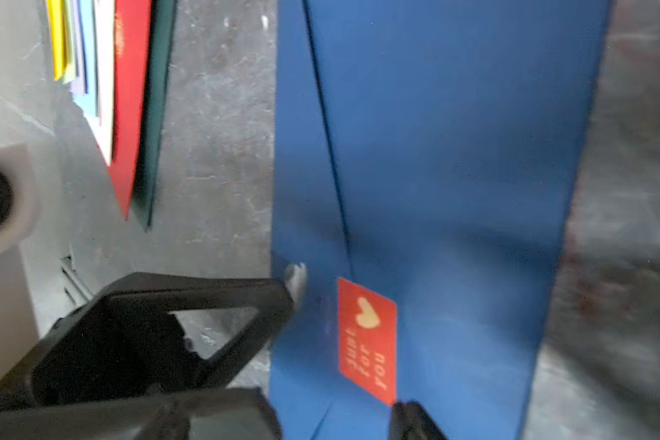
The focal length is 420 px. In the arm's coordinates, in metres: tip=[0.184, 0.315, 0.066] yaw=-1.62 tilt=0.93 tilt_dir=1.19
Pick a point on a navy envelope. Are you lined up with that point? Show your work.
Navy envelope: pixel (436, 76)
Where the gripper would land if it went straight down: (435, 336)
Error right in the picture ≈ -0.004 m
Error up in the picture ≈ 0.071 m
Picture right, in the arm's axes = (cos(yaw), sin(yaw)) = (cos(-1.62), sin(-1.62)) = (-0.049, -0.999)
Picture up, in the arm's axes = (-sin(yaw), cos(yaw)) = (0.999, -0.049)
Move = error right × picture right + error up × picture up = -0.004 × (-0.049, -0.999) + 0.071 × (0.999, -0.049) = (0.071, 0.001) m
Goal = tip + move = (0.184, 0.315) + (0.071, 0.001) = (0.255, 0.316) m
Distance to move = √(0.071² + 0.001²) = 0.071 m
Lined up (within 0.02 m)? 0.071 ≥ 0.02, so no
